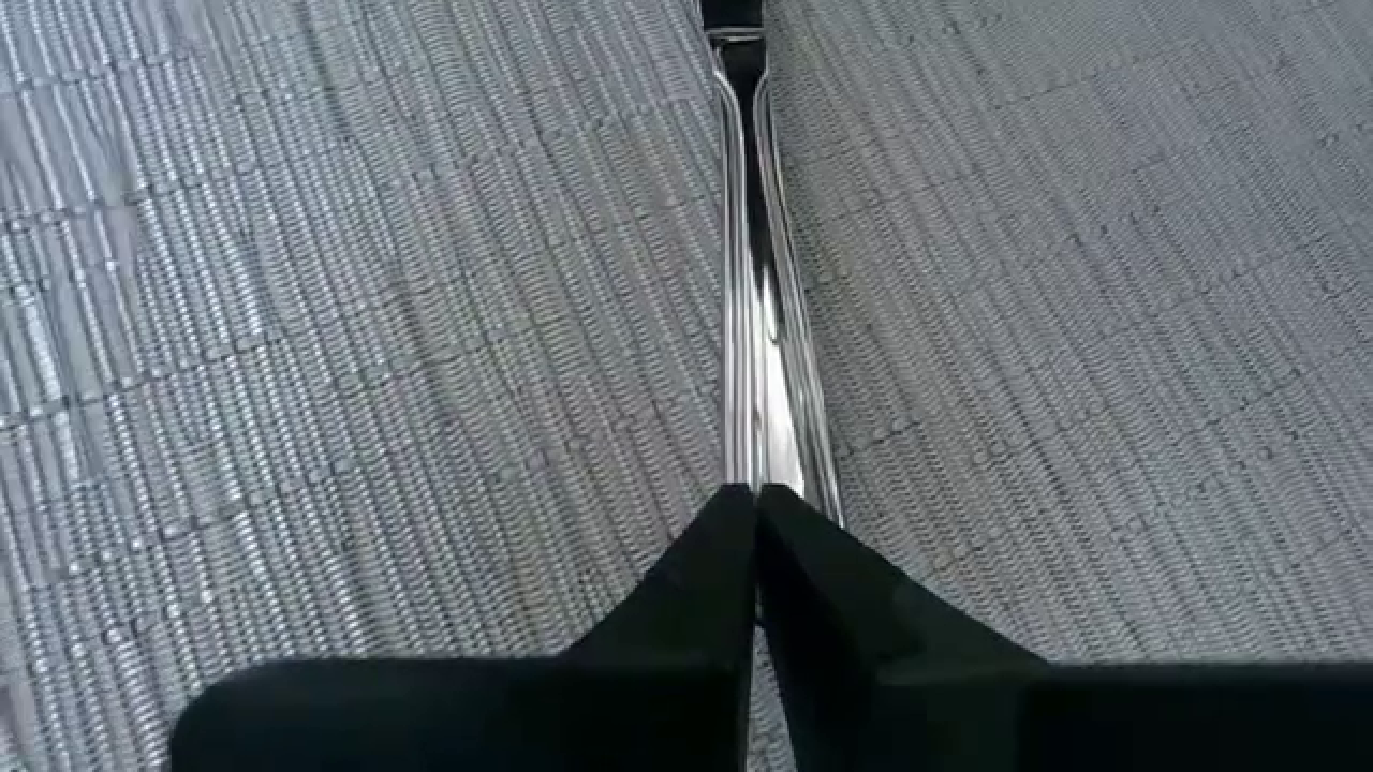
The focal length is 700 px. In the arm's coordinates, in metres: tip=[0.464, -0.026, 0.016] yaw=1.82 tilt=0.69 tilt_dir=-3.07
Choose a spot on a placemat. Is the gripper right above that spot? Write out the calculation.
Placemat: pixel (322, 322)
Where the gripper would land: (748, 520)
Gap right in the picture ≈ -0.070 m
Gap up in the picture ≈ 0.029 m
Picture right, in the arm's axes = (cos(yaw), sin(yaw)) = (cos(1.82), sin(1.82)) = (-0.247, 0.969)
Picture up, in the arm's axes = (-sin(yaw), cos(yaw)) = (-0.969, -0.247)
Move = gap right · picture right + gap up · picture up = -0.070 · (-0.247, 0.969) + 0.029 · (-0.969, -0.247) = (-0.011, -0.075) m
New position = tip + move = (0.464, -0.026) + (-0.011, -0.075) = (0.453, -0.101) m
Length of the move = √((-0.011)² + (-0.075)²) = 0.076 m
Lined up (within 0.02 m)? 0.076 ≥ 0.02, so no
